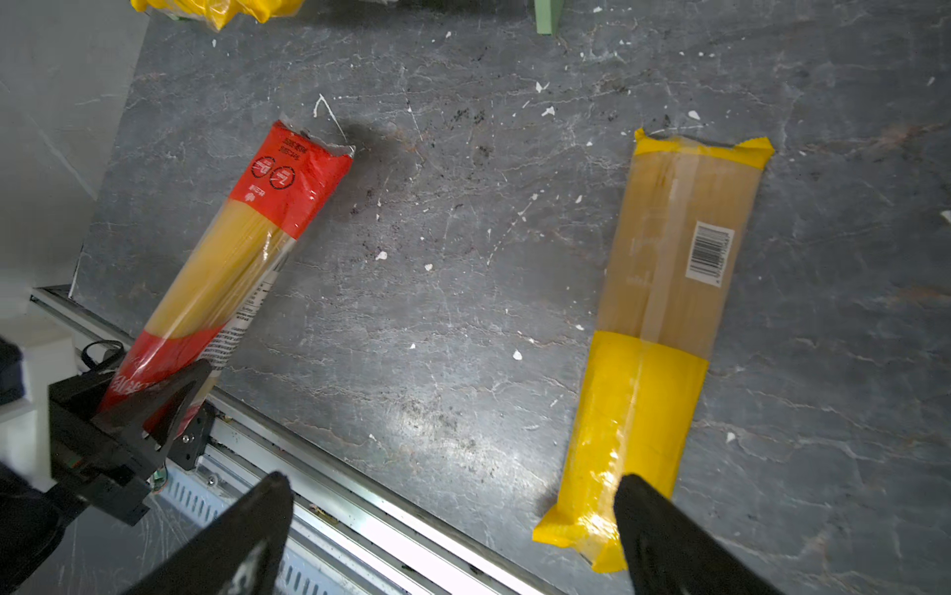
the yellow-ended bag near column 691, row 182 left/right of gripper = Right
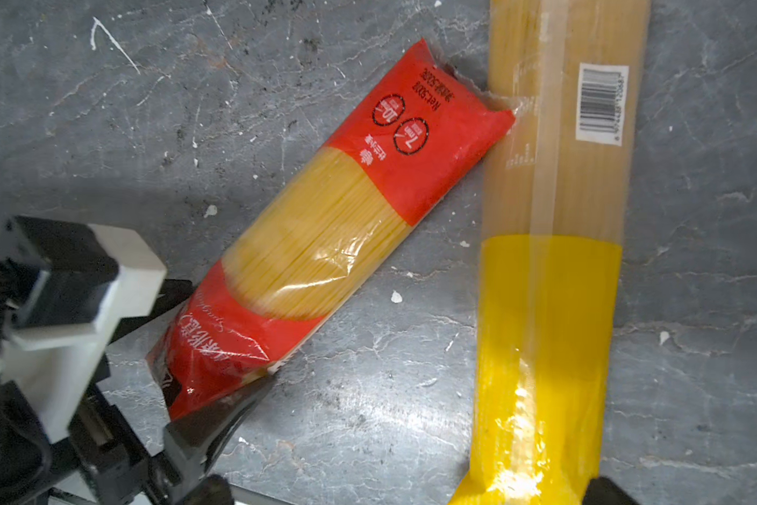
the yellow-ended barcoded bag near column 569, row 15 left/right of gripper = Right
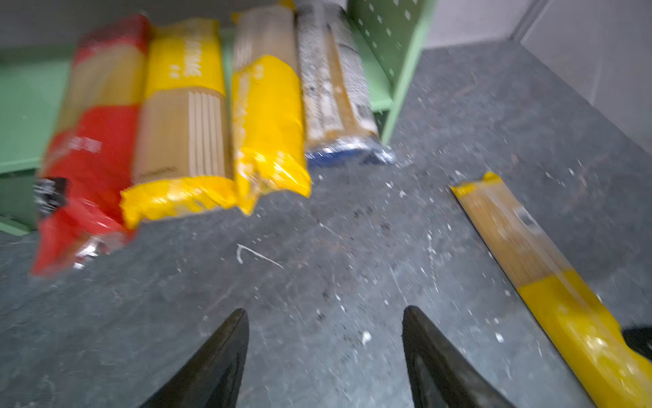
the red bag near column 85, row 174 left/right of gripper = Left
